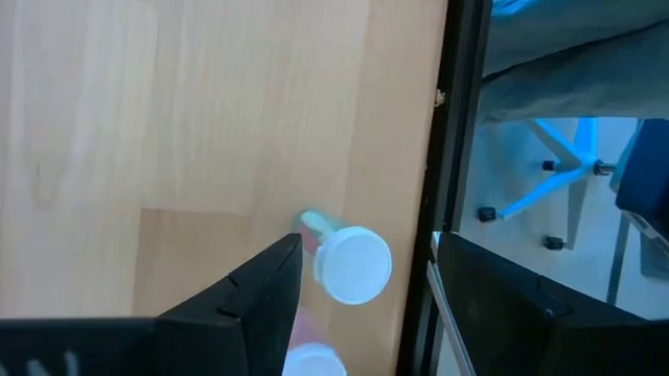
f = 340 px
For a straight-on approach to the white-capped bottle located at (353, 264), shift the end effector 0.5cm to the left and 0.8cm down.
